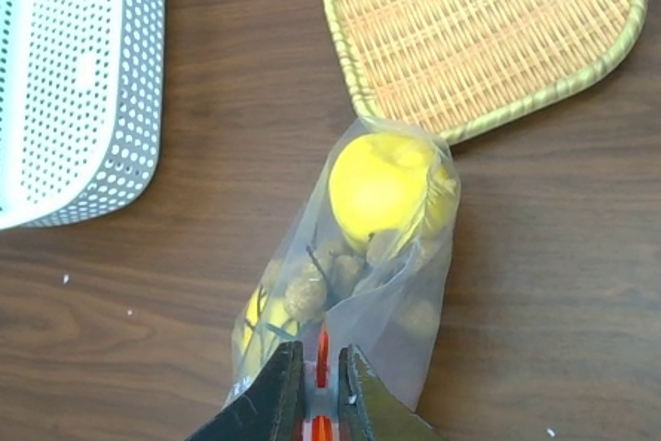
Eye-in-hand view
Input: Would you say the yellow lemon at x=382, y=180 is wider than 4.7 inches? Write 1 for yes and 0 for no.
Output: 0
